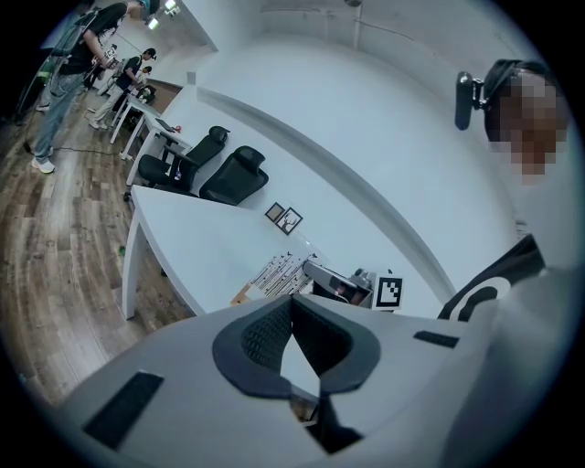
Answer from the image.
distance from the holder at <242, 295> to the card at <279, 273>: 3.6 in.
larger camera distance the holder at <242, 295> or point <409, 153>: Point <409, 153>.
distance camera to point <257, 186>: 43.0 in.
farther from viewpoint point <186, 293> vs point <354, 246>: Point <354, 246>.
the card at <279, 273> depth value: 10.3 in.
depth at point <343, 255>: 43.5 in.
